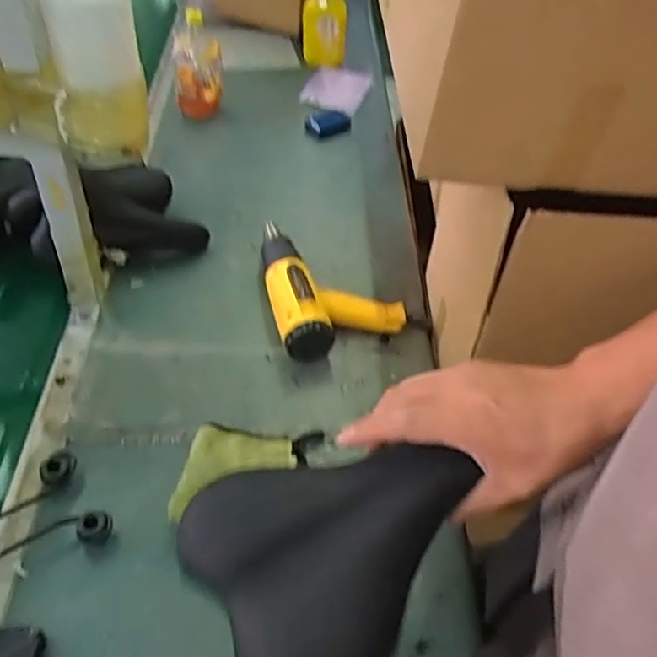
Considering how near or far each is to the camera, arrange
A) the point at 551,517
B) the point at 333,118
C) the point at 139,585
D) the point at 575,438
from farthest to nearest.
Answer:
the point at 333,118, the point at 139,585, the point at 551,517, the point at 575,438

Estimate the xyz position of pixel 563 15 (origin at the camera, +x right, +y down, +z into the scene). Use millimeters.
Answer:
(195, -258, 517)

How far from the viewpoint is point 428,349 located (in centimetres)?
94.1

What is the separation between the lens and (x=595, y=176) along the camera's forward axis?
0.66 m

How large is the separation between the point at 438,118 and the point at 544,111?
104 mm

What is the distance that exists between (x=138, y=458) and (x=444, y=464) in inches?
18.85

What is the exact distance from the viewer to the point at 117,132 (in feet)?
2.46

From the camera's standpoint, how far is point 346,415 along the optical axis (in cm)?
86.0

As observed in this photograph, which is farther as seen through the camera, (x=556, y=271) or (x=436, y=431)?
(x=556, y=271)

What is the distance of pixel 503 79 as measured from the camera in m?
0.56

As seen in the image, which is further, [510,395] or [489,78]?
[489,78]

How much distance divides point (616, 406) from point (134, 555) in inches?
21.88

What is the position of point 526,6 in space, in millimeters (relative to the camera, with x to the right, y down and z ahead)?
(160, -259, 504)

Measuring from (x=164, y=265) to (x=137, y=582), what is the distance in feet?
1.69

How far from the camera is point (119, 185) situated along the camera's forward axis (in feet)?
3.39

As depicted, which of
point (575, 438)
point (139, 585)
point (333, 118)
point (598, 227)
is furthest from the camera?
point (333, 118)

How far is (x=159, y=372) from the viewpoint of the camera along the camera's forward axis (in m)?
0.88

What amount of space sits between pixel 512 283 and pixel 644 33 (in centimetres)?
25.8

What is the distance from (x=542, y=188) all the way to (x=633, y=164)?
0.303ft

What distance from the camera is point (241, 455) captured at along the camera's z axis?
0.78m

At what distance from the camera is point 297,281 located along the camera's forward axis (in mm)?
927

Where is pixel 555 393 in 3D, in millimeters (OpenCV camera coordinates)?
(150, 43, 423)

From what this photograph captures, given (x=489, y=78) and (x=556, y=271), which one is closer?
(x=489, y=78)
